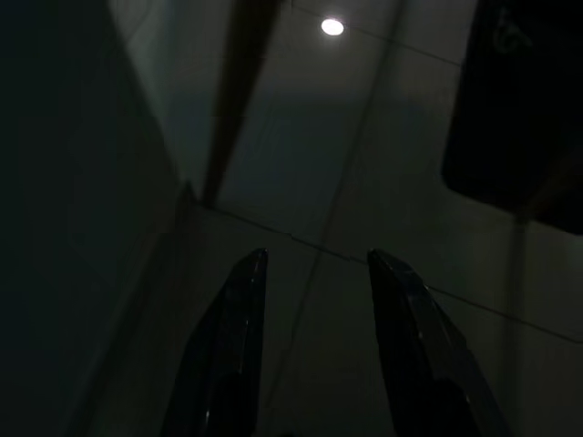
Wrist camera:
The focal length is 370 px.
camera depth of pixel x=512, y=308 = 771 mm.
deeper object, pixel x=326, y=191 vs pixel x=248, y=63 = Pixel x=326, y=191.
pixel x=322, y=256 depth value = 776 mm.
